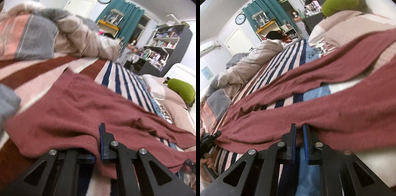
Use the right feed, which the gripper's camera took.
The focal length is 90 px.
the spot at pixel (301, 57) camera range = 0.466 m
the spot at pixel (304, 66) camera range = 0.298 m
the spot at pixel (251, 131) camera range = 0.217 m
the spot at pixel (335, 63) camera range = 0.236 m
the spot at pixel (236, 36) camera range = 2.153 m
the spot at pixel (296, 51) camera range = 0.641 m
